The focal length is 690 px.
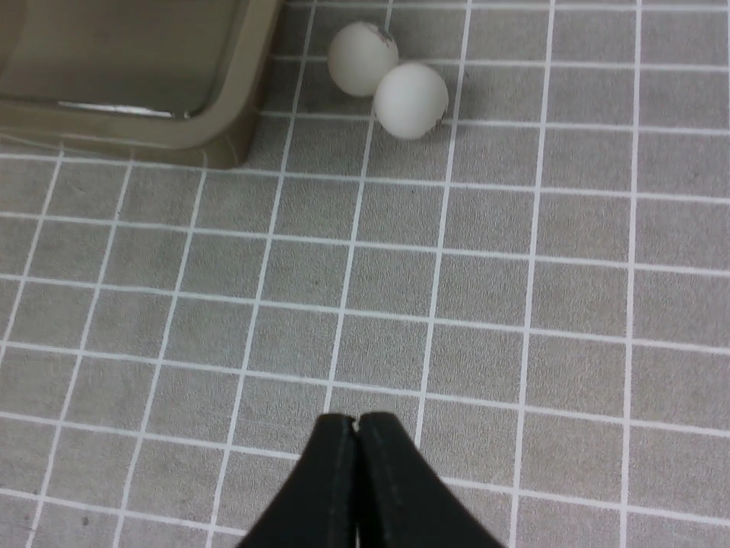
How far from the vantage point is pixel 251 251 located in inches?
15.29

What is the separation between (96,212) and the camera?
40.9 cm

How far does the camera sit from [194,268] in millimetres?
389

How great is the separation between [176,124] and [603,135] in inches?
8.99

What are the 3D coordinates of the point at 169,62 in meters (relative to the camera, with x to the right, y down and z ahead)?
(-0.124, -0.135, 0.437)

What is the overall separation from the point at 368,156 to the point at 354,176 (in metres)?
0.015

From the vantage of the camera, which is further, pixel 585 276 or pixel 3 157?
pixel 3 157

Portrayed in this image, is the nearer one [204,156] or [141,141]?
[141,141]

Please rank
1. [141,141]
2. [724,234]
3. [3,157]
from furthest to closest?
[3,157]
[724,234]
[141,141]

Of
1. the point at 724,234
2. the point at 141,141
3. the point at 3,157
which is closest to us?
the point at 141,141

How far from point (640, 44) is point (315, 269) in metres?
0.224

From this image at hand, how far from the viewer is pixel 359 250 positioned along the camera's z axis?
0.381 metres

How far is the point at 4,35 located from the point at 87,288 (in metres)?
0.200

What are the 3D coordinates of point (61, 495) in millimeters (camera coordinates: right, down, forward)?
(-160, 116, 356)

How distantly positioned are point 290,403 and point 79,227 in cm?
17.0

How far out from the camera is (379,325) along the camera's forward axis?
36.6 centimetres

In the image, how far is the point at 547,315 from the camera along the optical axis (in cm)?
35.8

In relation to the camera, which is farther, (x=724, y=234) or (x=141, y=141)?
(x=724, y=234)

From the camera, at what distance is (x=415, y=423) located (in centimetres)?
34.8

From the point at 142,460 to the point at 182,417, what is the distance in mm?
30

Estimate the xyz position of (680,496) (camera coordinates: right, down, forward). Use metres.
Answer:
(0.145, 0.103, 0.324)

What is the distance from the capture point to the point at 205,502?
0.347m

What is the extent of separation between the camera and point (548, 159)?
0.386 meters
